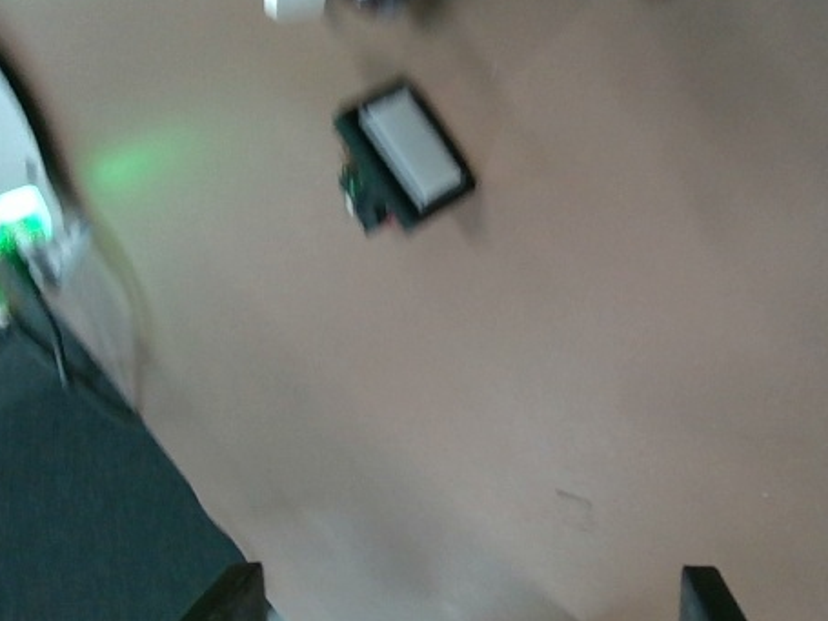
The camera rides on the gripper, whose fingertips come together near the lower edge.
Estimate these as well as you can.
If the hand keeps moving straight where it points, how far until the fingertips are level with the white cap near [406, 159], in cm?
That'd be 10.4 cm.
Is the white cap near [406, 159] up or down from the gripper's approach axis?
Move the gripper up.
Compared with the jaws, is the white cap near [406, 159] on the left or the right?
It's left for the white cap near [406, 159].
